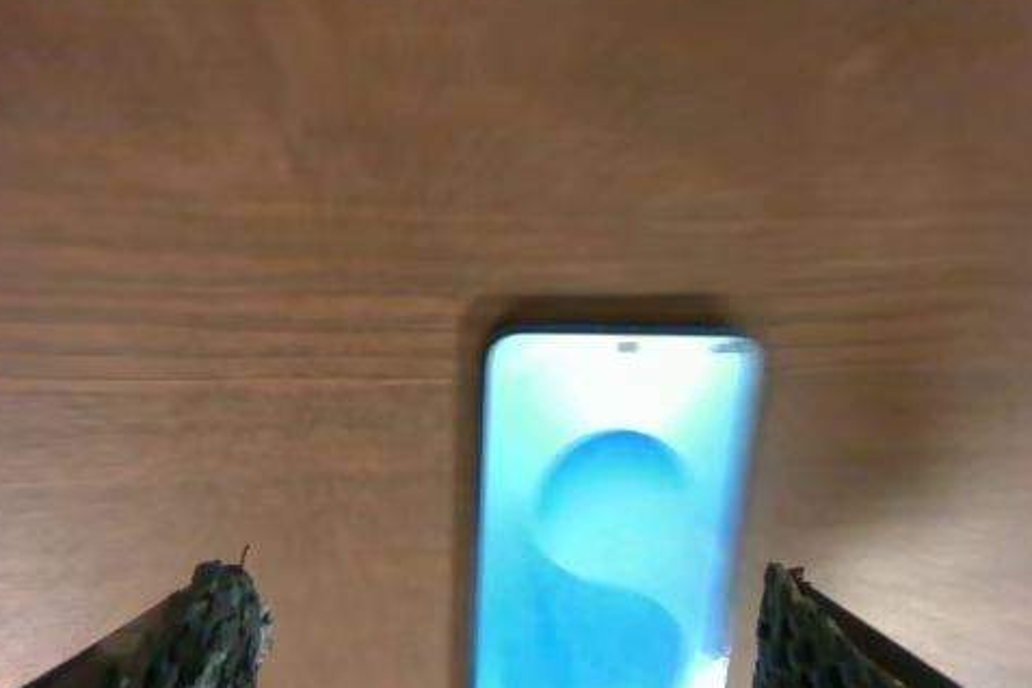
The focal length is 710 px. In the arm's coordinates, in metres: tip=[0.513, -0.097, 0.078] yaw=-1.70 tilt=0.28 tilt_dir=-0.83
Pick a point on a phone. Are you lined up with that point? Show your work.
Phone: pixel (619, 403)
Going straight down, the gripper lands at: (457, 418)
Error right in the image ≈ 0.039 m
Error up in the image ≈ 0.006 m
Image right, in the arm's axes = (cos(yaw), sin(yaw)) = (cos(-1.70), sin(-1.70)) = (-0.129, -0.992)
Image up, in the arm's axes = (-sin(yaw), cos(yaw)) = (0.992, -0.129)
Move = error right · image right + error up · image up = 0.039 · (-0.129, -0.992) + 0.006 · (0.992, -0.129) = (0.001, -0.039) m
New position = tip + move = (0.513, -0.097) + (0.001, -0.039) = (0.514, -0.136) m
Length of the move = √(0.001² + (-0.039)²) = 0.039 m
Lined up (within 0.02 m)? 0.039 ≥ 0.02, so no
